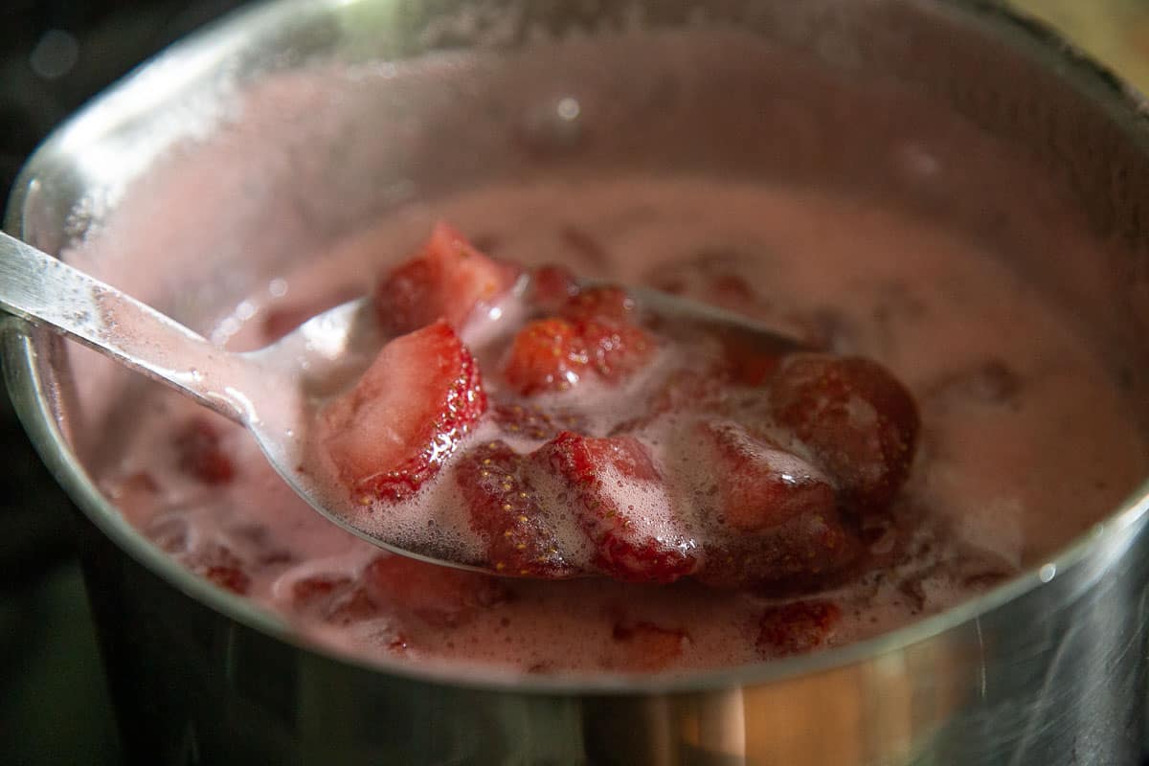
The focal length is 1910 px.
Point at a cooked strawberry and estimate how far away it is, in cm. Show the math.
Location: (404, 415)
Endpoints: (347, 484), (461, 344)
Size in the image = √((461 - 347)² + (484 - 344)²) = 181 px
Actual size ≈ 2.5 cm
Depth = focal length · actual size / size in the image = 1910 · 2.5 / 181 = 26.4 cm
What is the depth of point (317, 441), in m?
0.271
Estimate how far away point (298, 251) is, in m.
0.339
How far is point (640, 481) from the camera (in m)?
0.257
